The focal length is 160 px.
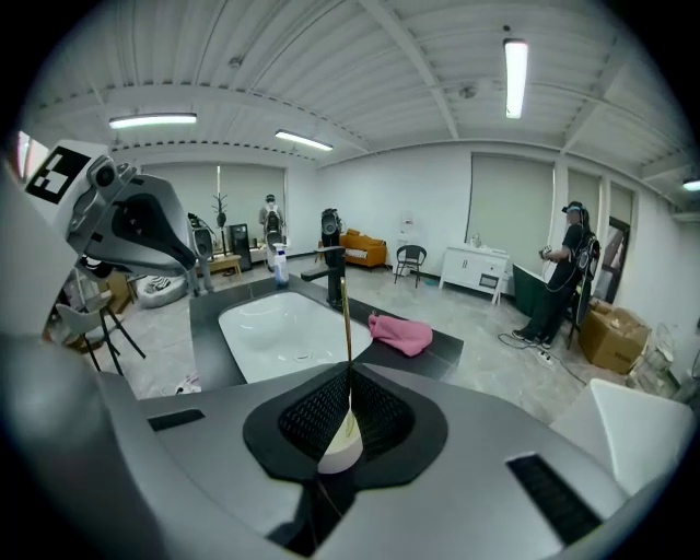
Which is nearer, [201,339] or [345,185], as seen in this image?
[201,339]

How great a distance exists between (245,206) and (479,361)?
4.71m

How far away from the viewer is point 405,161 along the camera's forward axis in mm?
2744

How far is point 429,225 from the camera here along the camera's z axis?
2873mm

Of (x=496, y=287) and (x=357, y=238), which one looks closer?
(x=496, y=287)

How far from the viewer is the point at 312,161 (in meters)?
3.86

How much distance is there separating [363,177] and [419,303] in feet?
9.54

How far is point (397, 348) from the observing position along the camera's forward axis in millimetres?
339

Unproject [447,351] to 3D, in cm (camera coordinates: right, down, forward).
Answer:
(21.5, 16.0, 32.3)

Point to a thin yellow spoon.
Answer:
(346, 315)

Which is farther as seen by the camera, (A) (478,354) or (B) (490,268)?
(B) (490,268)

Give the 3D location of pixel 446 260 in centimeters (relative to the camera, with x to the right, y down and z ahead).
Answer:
(158.2, -31.9, 252.0)

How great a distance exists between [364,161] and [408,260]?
241.6 cm

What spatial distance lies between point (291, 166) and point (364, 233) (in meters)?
2.56

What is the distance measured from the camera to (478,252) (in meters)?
2.18

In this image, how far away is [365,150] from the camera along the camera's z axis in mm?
2886

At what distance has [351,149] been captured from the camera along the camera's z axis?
10.097 feet

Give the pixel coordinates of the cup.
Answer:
(338, 450)

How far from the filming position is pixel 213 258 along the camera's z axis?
101.94 inches
